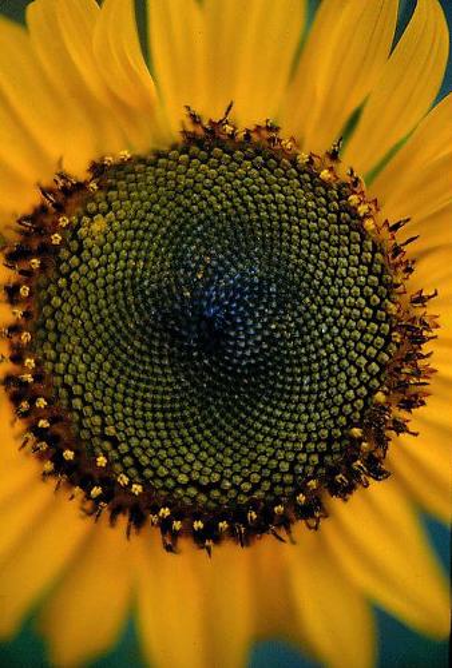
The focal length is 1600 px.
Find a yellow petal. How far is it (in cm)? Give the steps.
Location: (273, 593)
Edge pixels: (264, 537), (281, 636)
Size in pixels = √((281 - 264)² + (636 - 537)²) = 100 px
Actual size ≈ 2.5 cm
Distance = focal length × actual size / size in pixels = 1600 × 2.5 / 100 = 40.0 cm
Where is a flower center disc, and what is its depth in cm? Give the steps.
Location: (211, 337)
Edge pixels: (203, 132), (211, 541)
Size in pixels = √((211 - 203)² + (541 - 132)²) = 409 px
Actual size ≈ 9.8 cm
Distance = focal length × actual size / size in pixels = 1600 × 9.8 / 409 = 38.3 cm
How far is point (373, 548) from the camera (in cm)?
40.6
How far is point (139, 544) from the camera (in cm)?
40.2
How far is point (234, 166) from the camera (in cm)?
38.5
